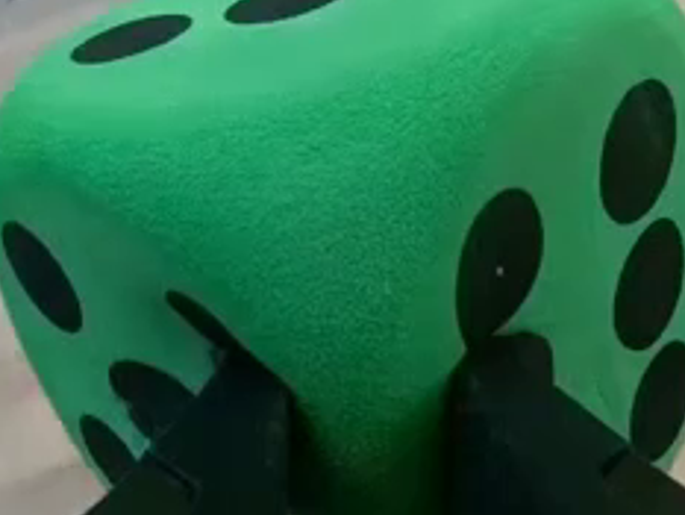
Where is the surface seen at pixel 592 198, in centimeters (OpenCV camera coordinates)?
(2.7, -0.7, 10.8)

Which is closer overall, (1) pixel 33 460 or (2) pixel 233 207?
(2) pixel 233 207

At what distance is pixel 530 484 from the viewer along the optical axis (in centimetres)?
7.2

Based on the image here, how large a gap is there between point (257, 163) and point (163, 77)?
2.1cm

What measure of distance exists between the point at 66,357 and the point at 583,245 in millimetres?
67

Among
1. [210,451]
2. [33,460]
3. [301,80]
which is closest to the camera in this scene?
[210,451]

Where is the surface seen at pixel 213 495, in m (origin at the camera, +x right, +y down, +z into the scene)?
(-0.009, 0.017, 0.069)

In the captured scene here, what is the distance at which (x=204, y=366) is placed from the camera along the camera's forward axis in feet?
0.330

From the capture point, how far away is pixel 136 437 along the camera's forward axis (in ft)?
0.404

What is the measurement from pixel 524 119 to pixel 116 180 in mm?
42

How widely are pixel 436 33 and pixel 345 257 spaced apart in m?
0.027

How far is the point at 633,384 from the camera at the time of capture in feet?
0.410

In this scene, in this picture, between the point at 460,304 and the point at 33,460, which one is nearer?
the point at 460,304

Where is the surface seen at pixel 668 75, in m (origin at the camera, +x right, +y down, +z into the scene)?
(0.038, -0.021, 0.113)

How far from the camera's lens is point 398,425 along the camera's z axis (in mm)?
92

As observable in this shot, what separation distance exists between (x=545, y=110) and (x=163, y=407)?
5.5cm

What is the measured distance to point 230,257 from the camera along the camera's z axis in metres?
0.091

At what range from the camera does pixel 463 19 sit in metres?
0.101

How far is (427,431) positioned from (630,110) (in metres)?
0.044

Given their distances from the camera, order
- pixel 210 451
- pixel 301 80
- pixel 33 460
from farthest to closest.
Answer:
pixel 33 460 → pixel 301 80 → pixel 210 451

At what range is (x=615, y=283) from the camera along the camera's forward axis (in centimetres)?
11.6

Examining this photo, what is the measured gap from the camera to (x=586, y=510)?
6.8 cm
